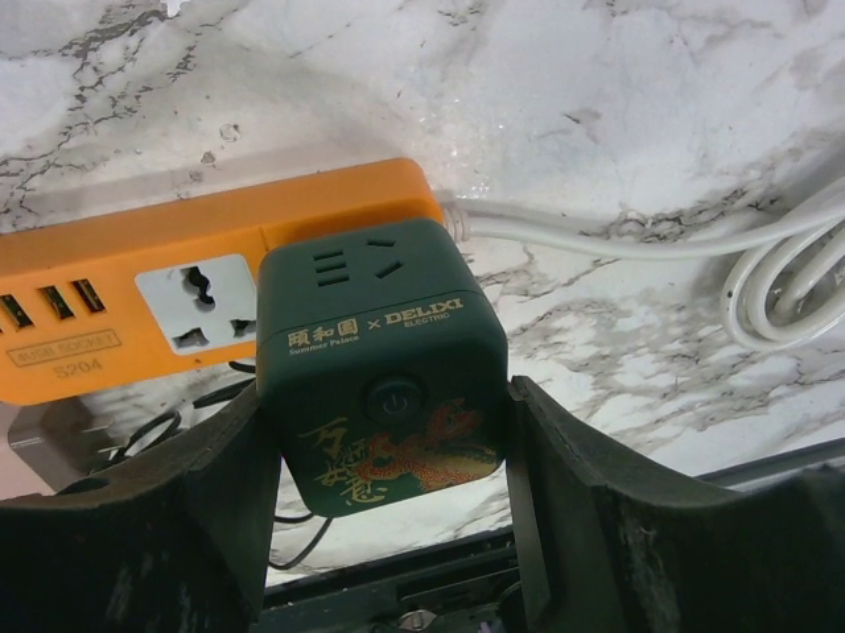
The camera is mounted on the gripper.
The dark green socket cube near (383, 343) width?
1: 3.6 centimeters
2: 5.4 centimeters
3: 2.4 centimeters
2
